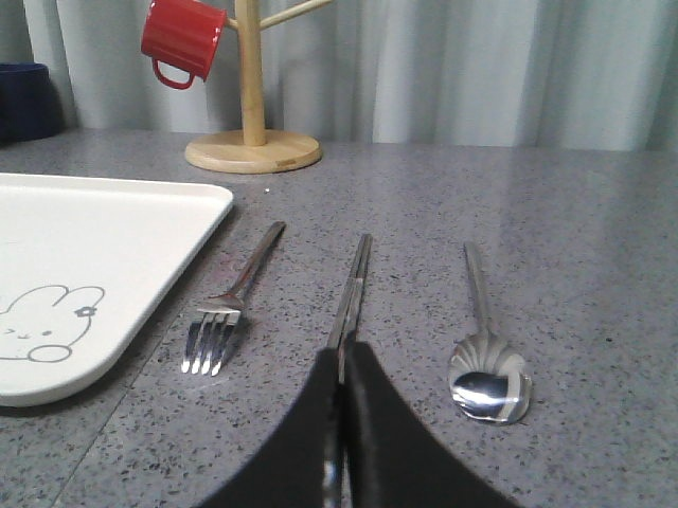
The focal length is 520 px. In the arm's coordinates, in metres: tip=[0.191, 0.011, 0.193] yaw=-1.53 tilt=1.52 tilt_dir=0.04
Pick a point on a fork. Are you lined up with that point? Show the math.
Fork: at (210, 332)
Going straight down, the gripper lands: below the image
Offset right in the image ≈ -0.071 m
Offset up in the image ≈ 0.135 m
Image right, in the arm's axes = (cos(yaw), sin(yaw)) = (cos(-1.53), sin(-1.53)) = (0.041, -0.999)
Image up, in the arm's axes = (-sin(yaw), cos(yaw)) = (0.999, 0.041)
Move = offset right · image right + offset up · image up = -0.071 · (0.041, -0.999) + 0.135 · (0.999, 0.041) = (0.132, 0.076) m
Goal = tip + move = (0.191, 0.011) + (0.132, 0.076) = (0.323, 0.087) m
Distance to move = √(0.132² + 0.076²) = 0.152 m
Lined up (within 0.02 m)? 0.152 ≥ 0.02, so no
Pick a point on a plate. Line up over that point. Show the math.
Plate: at (95, 249)
Going straight down, the gripper lands: below the image
Offset right in the image ≈ -0.172 m
Offset up in the image ≈ 0.235 m
Image right, in the arm's axes = (cos(yaw), sin(yaw)) = (cos(-1.53), sin(-1.53)) = (0.041, -0.999)
Image up, in the arm's axes = (-sin(yaw), cos(yaw)) = (0.999, 0.041)
Move = offset right · image right + offset up · image up = -0.172 · (0.041, -0.999) + 0.235 · (0.999, 0.041) = (0.228, 0.181) m
Goal = tip + move = (0.191, 0.011) + (0.228, 0.181) = (0.419, 0.192) m
Distance to move = √(0.228² + 0.181²) = 0.291 m
Lined up before moving (within 0.02 m)? 0.291 ≥ 0.02, so no
